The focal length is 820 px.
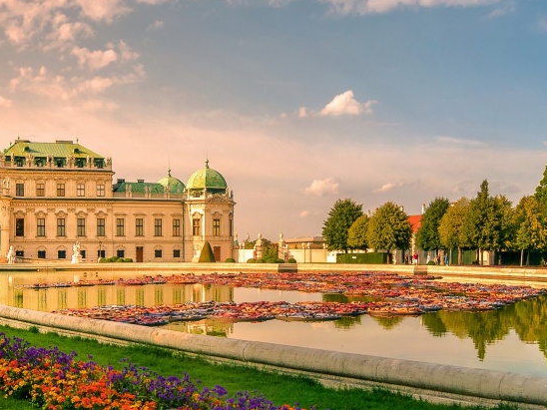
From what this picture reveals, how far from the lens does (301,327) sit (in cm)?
2280

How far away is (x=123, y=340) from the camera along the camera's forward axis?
57.4ft

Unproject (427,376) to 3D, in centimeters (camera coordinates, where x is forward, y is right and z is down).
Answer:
(1171, 208, 233)

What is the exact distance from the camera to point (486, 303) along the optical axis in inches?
1208

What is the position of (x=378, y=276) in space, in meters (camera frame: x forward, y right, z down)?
(49.97, 6.15, 4.21)

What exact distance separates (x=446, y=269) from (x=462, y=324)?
31257mm

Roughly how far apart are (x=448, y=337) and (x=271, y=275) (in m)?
33.5

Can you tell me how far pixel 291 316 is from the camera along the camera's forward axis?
25.5 metres

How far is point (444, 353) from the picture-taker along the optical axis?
58.5 ft

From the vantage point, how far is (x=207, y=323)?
23.6m

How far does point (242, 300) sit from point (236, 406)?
76.1 ft

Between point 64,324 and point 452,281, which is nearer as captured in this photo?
point 64,324

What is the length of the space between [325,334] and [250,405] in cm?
1144

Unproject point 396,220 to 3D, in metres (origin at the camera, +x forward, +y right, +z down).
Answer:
(79.95, 11.58, 1.45)

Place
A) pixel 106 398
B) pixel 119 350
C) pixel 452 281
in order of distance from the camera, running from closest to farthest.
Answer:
1. pixel 106 398
2. pixel 119 350
3. pixel 452 281

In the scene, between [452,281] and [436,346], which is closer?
[436,346]

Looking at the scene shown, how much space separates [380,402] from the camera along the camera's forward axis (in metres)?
11.4

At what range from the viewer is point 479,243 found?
72.9m

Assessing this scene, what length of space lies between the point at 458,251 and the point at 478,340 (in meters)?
62.6

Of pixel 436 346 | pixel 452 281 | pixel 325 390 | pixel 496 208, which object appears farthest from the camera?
pixel 496 208

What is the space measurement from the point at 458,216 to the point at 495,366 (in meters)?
61.6

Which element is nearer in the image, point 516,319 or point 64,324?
point 64,324

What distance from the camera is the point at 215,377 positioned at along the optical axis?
42.8 ft
